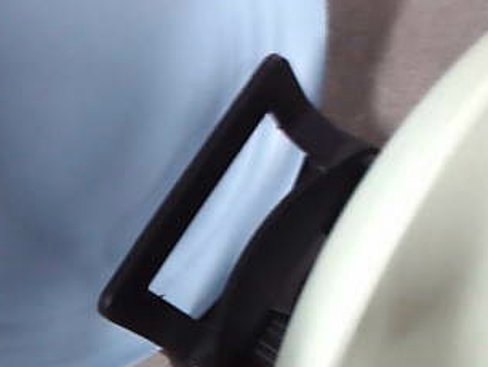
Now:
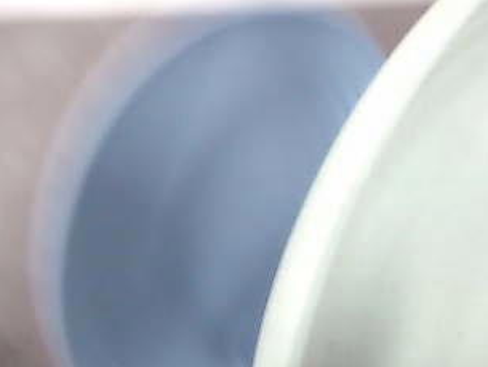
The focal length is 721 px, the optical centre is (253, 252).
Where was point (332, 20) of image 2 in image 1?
out of view
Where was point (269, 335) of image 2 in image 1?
moved
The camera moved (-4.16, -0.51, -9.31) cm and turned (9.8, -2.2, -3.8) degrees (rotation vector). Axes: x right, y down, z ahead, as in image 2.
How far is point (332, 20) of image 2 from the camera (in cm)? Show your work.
In image 1: out of view, so can't triangulate
Depth ~ 30.2 cm
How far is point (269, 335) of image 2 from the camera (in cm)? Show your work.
In image 1: it moved, so can't triangulate
Depth ~ 9.9 cm
